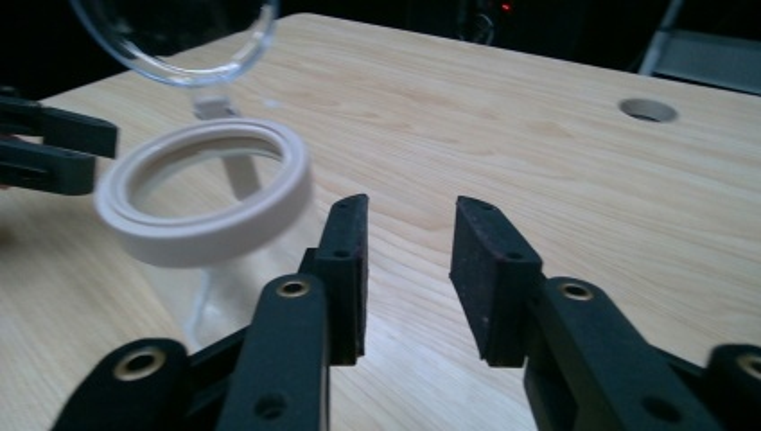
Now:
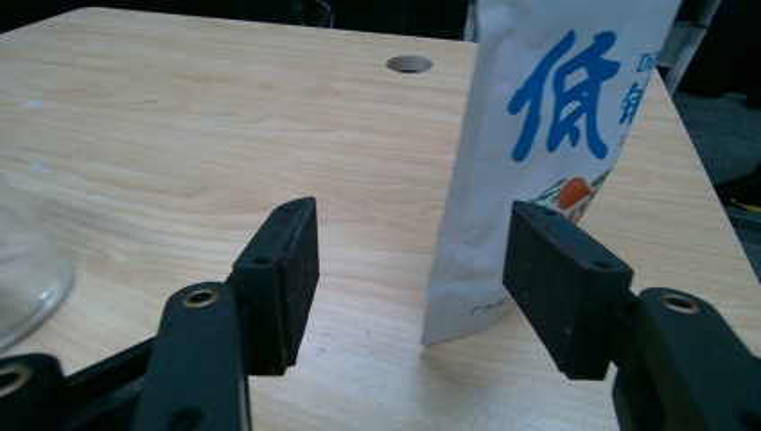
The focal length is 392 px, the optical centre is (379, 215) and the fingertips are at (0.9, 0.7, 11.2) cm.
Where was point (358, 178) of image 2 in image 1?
[617, 247]
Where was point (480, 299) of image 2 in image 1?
out of view
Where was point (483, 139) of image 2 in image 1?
out of view
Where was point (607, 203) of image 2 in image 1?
out of view
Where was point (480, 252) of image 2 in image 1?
out of view
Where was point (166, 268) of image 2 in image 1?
[418, 310]
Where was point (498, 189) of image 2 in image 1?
out of view
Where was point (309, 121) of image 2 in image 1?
[543, 163]
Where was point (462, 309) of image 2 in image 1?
out of view
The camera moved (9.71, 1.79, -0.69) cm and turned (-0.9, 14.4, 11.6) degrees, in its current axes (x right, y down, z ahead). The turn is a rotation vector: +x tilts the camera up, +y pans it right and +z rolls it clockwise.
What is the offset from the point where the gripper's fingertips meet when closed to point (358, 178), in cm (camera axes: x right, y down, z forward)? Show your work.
Same point in image 1: (617, 247)
Lens distortion: small
Without the rotation = (617, 247) rotated by (0.9, -14.4, -11.6) degrees = (499, 204)
Disparity in x = 499 - 358 = 141 px
Pixels from centre = 499 - 379 = 120 px
Depth = (focal length * move right - pixels from centre * move ahead) / disparity = (392 * 9.71 - 120 * (-0.69)) / 141 = (3806.32 - (-82.8)) / 141 = 3889.12 / 141 = 27.6 cm
Right of the camera = (x - centre x) * depth / focal length = (358 - 379) * 27.6 / 392 = -1.5 cm
Down from the camera = (y - centre y) * depth / focal length = (178 - 215) * 27.6 / 392 = -2.6 cm
Offset = (right, down, depth) - fingertips = (-1.5, -2.6, 27.6) - (0.9, 0.7, 11.2) = (-2.4, -3.3, 16.4) cm
If I closed now, would that point be between the fingertips? no
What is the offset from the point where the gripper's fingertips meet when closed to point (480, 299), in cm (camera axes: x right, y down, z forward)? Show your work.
Same point in image 1: out of view, so can't triangulate
Estimated depth: about 16.3 cm
Right of the camera = (x - centre x) * depth / focal length = (480 - 379) * 16.3 / 392 = 4.2 cm
Down from the camera = (y - centre y) * depth / focal length = (299 - 215) * 16.3 / 392 = 3.5 cm
Offset = (right, down, depth) - fingertips = (4.2, 3.5, 16.3) - (0.9, 0.7, 11.2) = (3.3, 2.8, 5.1) cm
If I closed now, would that point be between the fingertips? no
